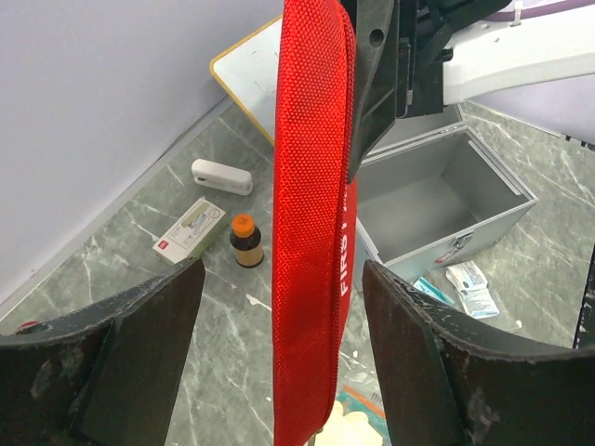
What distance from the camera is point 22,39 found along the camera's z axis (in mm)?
406

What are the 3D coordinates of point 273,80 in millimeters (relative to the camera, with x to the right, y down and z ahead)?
(-41, -261, 652)

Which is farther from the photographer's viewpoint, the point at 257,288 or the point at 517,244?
the point at 517,244

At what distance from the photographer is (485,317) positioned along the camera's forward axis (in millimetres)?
517

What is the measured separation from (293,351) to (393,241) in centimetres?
46.6

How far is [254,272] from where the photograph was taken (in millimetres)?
558

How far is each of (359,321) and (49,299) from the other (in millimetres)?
455

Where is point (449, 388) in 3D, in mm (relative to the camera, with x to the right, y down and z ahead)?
(31, 33, 72)

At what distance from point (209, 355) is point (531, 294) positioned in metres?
0.481

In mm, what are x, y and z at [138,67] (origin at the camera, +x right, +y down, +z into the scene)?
(-243, -244, 557)

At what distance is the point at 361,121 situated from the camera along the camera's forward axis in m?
0.216

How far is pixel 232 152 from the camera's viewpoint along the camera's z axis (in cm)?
68.7

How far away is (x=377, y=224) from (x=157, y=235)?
0.361 metres

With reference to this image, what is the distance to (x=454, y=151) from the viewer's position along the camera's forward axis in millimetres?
607

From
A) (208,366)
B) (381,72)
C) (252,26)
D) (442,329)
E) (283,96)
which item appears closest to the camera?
(442,329)

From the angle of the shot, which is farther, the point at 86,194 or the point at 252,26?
the point at 252,26

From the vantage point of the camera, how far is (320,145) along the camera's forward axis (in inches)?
4.73

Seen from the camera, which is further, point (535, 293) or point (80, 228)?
point (80, 228)

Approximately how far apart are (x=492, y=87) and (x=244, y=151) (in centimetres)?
46.1

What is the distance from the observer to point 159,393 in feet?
0.351

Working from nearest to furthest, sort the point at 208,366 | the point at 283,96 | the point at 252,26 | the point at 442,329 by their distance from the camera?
the point at 442,329, the point at 283,96, the point at 208,366, the point at 252,26

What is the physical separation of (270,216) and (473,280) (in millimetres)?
333

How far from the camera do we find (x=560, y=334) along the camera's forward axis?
0.512 m
